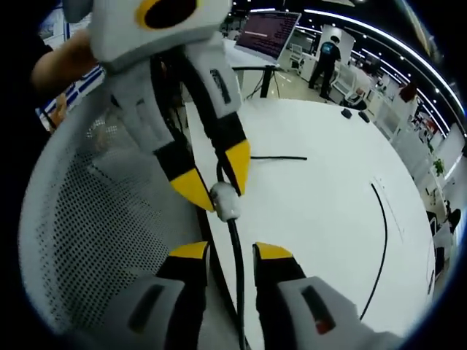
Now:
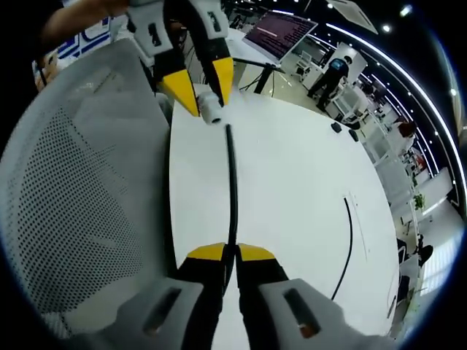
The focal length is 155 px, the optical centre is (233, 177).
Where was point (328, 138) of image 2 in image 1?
[341, 126]
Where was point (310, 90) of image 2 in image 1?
[310, 81]
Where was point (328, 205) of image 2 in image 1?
[358, 195]
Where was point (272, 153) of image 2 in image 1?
[294, 155]
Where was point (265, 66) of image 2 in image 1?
[265, 69]
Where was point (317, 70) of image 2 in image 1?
[311, 59]
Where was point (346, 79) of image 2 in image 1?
[340, 60]
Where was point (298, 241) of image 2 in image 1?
[337, 238]
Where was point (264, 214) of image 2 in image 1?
[300, 218]
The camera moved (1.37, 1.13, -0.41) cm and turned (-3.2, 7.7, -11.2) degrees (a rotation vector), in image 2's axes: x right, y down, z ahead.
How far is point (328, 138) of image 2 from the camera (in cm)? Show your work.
In image 1: (341, 126)
Lens distortion: too large to triangulate
Depth by eye ≈ 57.4 cm
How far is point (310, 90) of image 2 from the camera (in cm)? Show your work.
In image 1: (310, 81)
Lens distortion: too large to triangulate
Depth by eye ≈ 297.0 cm
